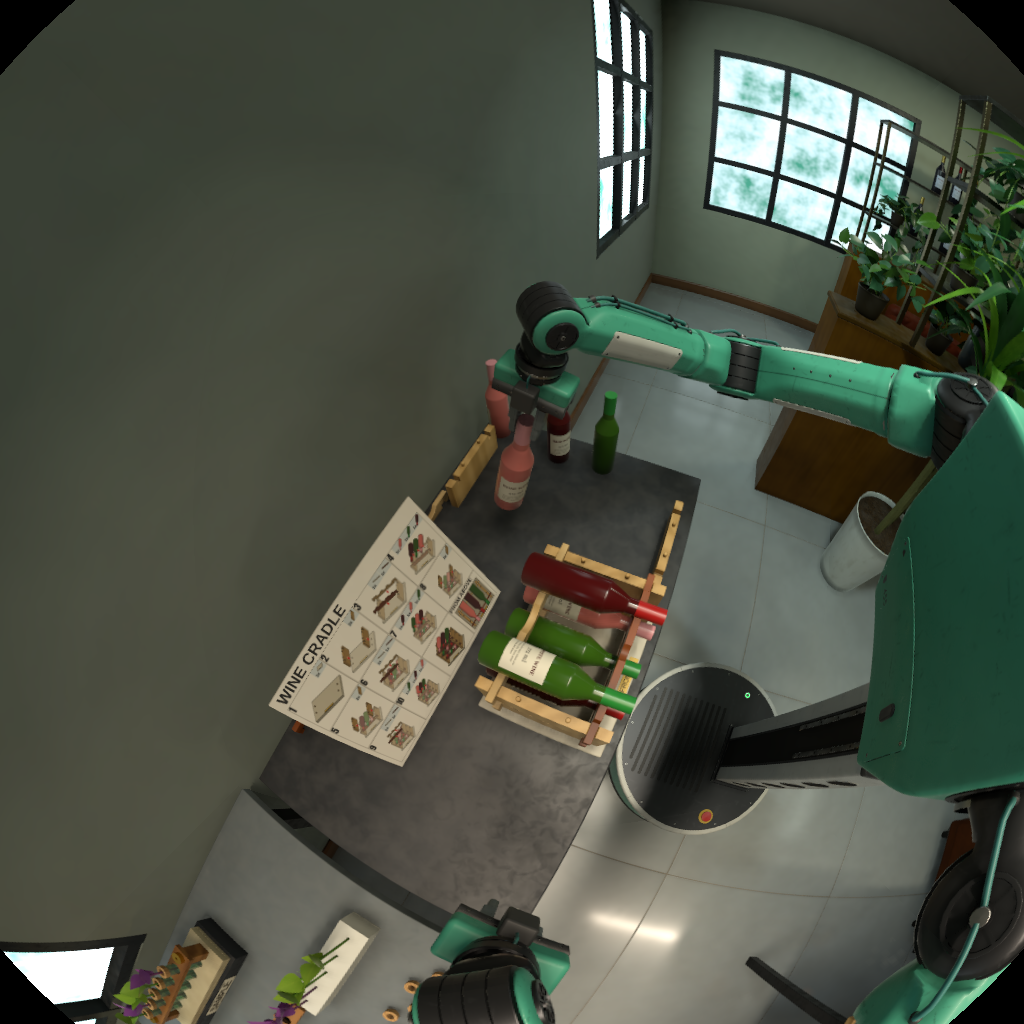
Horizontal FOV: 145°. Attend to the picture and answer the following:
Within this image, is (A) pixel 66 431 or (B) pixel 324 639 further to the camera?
(B) pixel 324 639

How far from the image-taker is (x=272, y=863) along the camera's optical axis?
487 millimetres

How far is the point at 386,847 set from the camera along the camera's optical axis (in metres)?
0.56

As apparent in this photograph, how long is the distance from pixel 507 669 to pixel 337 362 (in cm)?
56.4

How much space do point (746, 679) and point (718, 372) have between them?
3.477 feet

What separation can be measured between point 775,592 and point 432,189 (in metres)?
1.91

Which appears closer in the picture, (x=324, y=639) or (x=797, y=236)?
(x=324, y=639)

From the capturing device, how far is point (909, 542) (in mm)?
290

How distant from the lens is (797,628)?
1.42m

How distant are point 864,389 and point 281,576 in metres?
0.95

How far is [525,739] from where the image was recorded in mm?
677

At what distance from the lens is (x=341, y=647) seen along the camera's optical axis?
585mm

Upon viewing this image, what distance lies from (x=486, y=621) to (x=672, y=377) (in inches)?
87.66

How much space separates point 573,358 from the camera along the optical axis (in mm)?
1832

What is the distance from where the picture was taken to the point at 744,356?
540 millimetres

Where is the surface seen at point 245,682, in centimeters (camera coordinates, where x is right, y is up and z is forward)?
(-50.2, -32.1, 60.3)

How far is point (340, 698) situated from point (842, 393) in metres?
0.88

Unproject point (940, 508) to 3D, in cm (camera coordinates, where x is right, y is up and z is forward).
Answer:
(43.1, 0.4, 24.4)

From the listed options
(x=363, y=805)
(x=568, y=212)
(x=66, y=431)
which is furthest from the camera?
(x=568, y=212)

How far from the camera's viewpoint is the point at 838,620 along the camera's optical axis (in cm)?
140.5

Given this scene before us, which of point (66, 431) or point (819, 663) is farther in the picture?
point (819, 663)

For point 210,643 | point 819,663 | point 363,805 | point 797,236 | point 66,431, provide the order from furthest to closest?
point 797,236, point 819,663, point 363,805, point 210,643, point 66,431

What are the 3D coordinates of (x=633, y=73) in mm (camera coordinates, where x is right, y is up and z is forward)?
(708, 2557, 1279)
